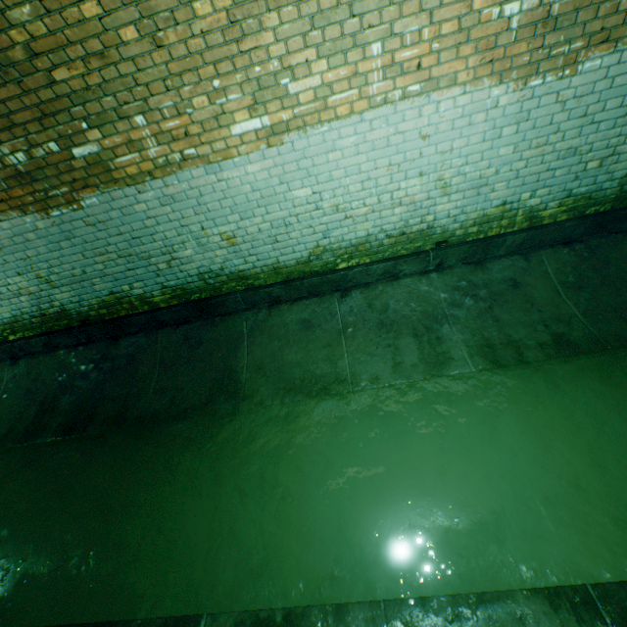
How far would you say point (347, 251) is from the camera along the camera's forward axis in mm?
3910

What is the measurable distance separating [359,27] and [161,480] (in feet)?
14.8

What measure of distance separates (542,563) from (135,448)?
3.87 m

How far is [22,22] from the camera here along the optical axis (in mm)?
2326

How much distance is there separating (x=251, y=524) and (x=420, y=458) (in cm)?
158

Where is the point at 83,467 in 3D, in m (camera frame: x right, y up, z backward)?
(-2.60, -1.75, -3.55)

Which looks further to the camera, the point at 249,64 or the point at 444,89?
the point at 444,89

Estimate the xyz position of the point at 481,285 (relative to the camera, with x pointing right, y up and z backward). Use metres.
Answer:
(2.01, 0.33, -3.76)

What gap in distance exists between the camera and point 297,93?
2818 millimetres

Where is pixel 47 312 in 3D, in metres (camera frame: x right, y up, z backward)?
(-3.73, 0.02, -4.39)

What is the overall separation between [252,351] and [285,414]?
38.2 inches

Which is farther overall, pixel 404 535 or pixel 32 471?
pixel 32 471

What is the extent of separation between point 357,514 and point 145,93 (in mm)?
4036

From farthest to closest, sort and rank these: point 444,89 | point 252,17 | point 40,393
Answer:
point 40,393 → point 444,89 → point 252,17

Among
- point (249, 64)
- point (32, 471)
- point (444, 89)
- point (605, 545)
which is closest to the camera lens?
point (605, 545)

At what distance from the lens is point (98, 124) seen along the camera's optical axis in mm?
2912

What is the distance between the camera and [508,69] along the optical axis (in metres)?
2.76

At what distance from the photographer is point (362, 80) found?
109 inches

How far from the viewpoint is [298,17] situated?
8.05 feet

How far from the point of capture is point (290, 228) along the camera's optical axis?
3.69m

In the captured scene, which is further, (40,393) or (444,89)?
(40,393)

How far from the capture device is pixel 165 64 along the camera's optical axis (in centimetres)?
262

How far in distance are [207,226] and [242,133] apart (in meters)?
1.10
